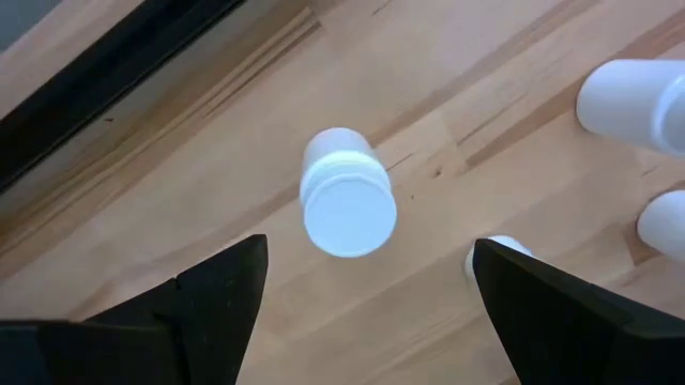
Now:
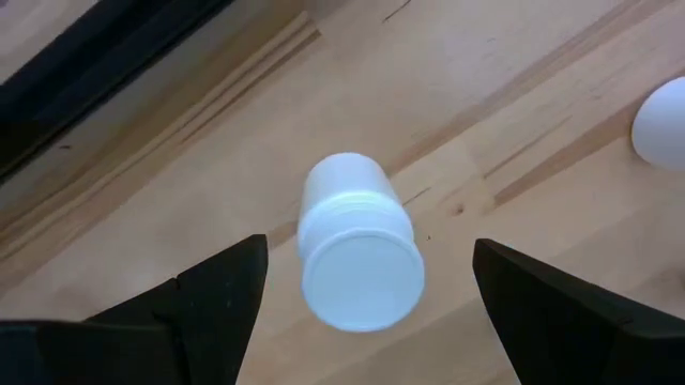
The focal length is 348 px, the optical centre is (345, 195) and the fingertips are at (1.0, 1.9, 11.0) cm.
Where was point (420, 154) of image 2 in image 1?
[401, 126]
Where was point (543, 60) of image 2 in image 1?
[503, 46]
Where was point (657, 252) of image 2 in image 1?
[602, 210]
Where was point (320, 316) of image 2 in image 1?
[319, 244]
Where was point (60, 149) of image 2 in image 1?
[104, 121]
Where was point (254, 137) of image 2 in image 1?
[262, 114]
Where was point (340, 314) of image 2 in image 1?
[334, 242]
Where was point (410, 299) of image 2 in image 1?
[384, 232]
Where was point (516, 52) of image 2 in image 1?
[482, 40]
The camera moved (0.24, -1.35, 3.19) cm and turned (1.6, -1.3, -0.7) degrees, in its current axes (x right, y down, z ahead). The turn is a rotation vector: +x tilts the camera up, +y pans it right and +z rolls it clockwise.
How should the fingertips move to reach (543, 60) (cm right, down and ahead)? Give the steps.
Same point in image 1: (503, 46)
Lens distortion: small
Corrected for the turn = (503, 46) rotated by (-1.6, 1.3, 0.7) degrees = (513, 58)
Parallax in x = 513 − 543 = -30 px
Pixels from centre = 513 − 345 = 168 px
Depth = (focal length × move right − pixels from centre × move ahead) / parallax = (348 × 0.24 − 168 × 3.19) / (-30) = (83.52 − 535.92) / (-30) = -452.4 / (-30) = 15.1 cm
Right of the camera ≈ 8.7 cm
Down from the camera ≈ -6.0 cm
From the fingertips = (right, down, depth) − fingertips = (8.7, -6.0, 15.1) − (1.0, 1.9, 11.0) = (7.7, -7.9, 4.1) cm
If I closed now, would that point be between the fingertips? no
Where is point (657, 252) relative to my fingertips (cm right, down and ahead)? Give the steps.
Same point in image 1: (602, 210)
Lens distortion: small
Corrected for the turn = (602, 210) rotated by (-1.6, 1.3, 0.7) degrees = (615, 223)
Parallax in x = 615 − 657 = -42 px
Pixels from centre = 615 − 345 = 270 px
Depth = (focal length × move right − pixels from centre × move ahead) / parallax = (348 × 0.24 − 270 × 3.19) / (-42) = (83.52 − 861.3) / (-42) = -777.78 / (-42) = 18.5 cm
Right of the camera ≈ 16.9 cm
Down from the camera ≈ 3.1 cm
From the fingertips = (right, down, depth) − fingertips = (16.9, 3.1, 18.5) − (1.0, 1.9, 11.0) = (15.9, 1.2, 7.5) cm
If I closed now, would that point be between the fingertips? no
